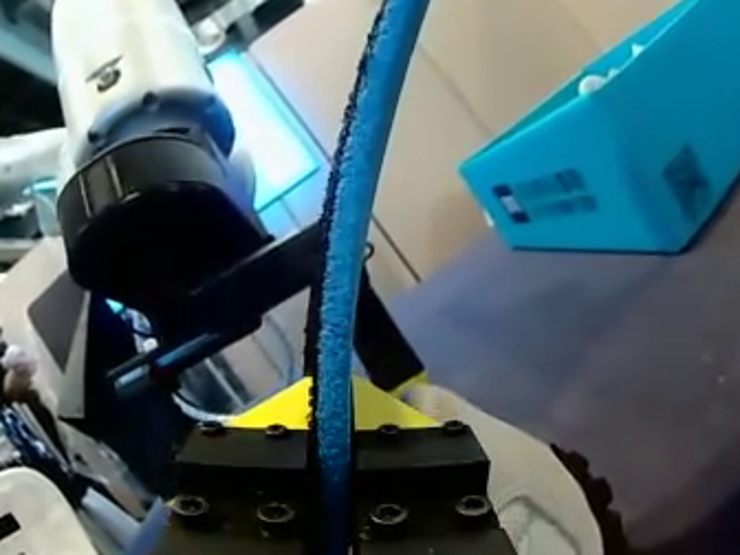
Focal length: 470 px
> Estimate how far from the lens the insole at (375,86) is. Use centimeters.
7.5 centimeters
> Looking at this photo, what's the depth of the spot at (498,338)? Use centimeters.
42.8 centimeters
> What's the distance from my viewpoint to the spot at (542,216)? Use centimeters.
48.7 centimeters
